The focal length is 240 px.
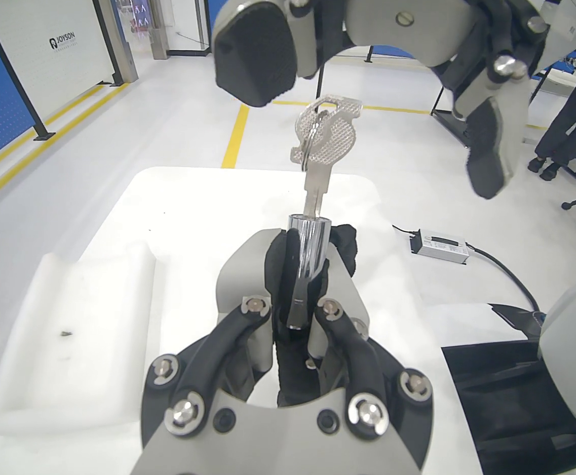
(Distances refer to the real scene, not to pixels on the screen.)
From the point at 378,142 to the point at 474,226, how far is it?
1.14 m

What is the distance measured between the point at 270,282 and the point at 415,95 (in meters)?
4.01

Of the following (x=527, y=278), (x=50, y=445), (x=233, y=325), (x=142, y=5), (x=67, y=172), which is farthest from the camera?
(x=142, y=5)

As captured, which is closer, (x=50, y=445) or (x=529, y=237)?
(x=50, y=445)

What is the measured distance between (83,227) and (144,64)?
381.5cm

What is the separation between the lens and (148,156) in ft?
6.01

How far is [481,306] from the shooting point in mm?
738

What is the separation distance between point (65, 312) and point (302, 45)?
434mm

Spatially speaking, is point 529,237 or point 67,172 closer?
point 529,237

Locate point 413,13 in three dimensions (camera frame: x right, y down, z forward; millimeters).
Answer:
(56, -101, 108)

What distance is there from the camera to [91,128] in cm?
214.0

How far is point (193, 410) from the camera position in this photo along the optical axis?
5.7cm

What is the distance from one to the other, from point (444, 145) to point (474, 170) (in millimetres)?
2696

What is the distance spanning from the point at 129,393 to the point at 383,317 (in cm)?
35.2

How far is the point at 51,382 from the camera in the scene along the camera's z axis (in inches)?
10.09

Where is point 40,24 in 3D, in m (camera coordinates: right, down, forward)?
(-2.113, -1.851, 1.801)

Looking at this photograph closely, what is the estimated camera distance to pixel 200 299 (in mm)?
373

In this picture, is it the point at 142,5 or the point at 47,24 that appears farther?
the point at 142,5

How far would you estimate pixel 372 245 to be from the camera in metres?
0.48

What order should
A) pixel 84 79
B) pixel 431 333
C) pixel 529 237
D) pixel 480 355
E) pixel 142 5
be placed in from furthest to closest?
pixel 142 5, pixel 84 79, pixel 529 237, pixel 480 355, pixel 431 333

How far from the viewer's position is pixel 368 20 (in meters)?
0.12

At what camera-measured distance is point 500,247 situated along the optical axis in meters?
1.41

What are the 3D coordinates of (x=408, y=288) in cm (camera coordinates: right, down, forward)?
(20.6, 8.8, 41.4)
